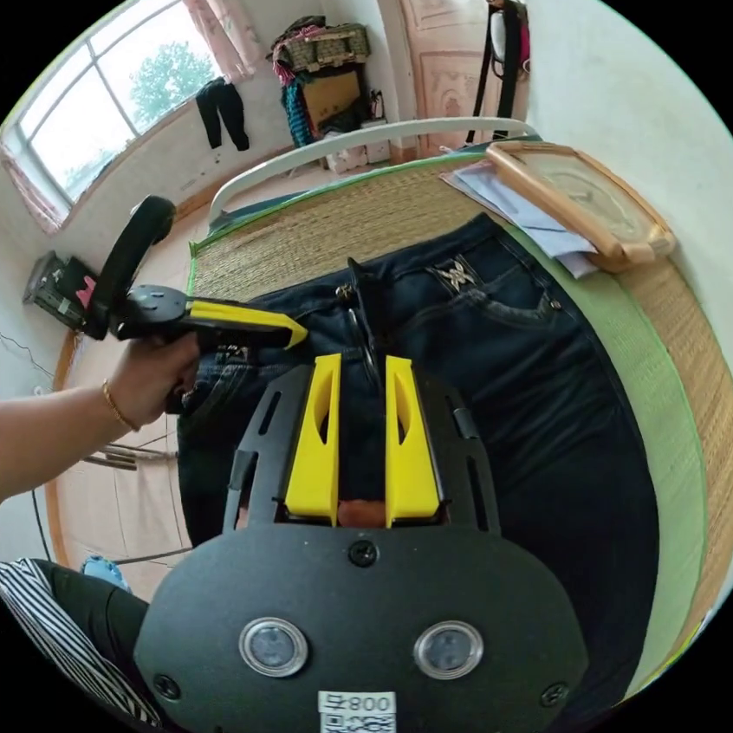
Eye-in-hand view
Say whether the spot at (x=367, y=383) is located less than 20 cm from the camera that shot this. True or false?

false

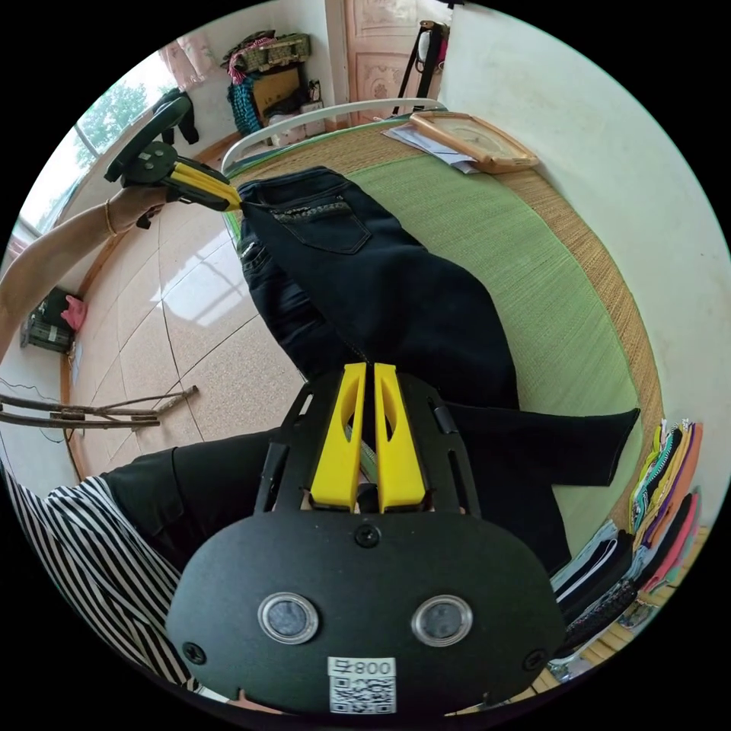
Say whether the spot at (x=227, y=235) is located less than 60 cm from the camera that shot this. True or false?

false

